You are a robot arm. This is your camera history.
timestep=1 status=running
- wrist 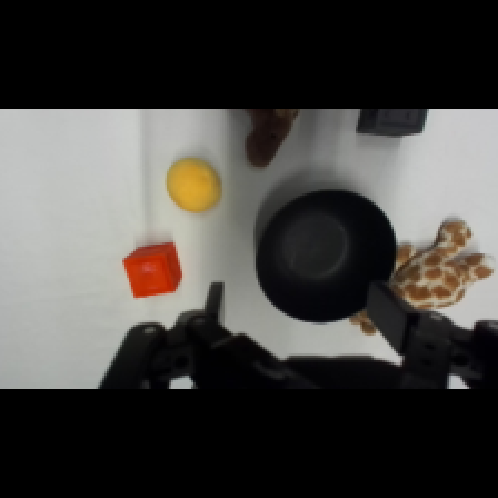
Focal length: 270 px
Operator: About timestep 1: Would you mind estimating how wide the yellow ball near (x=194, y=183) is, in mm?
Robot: 62 mm
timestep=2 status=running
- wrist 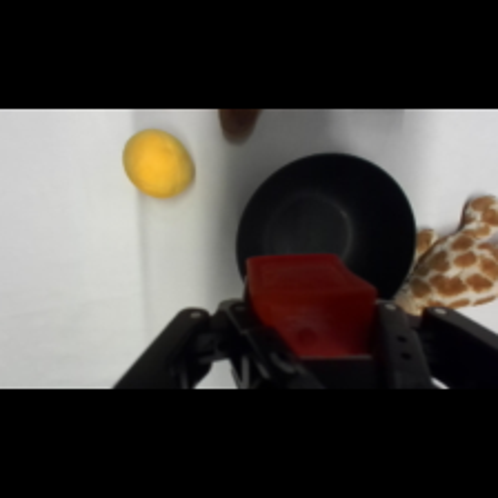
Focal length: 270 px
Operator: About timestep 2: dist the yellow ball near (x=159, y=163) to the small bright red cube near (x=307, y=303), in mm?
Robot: 204 mm
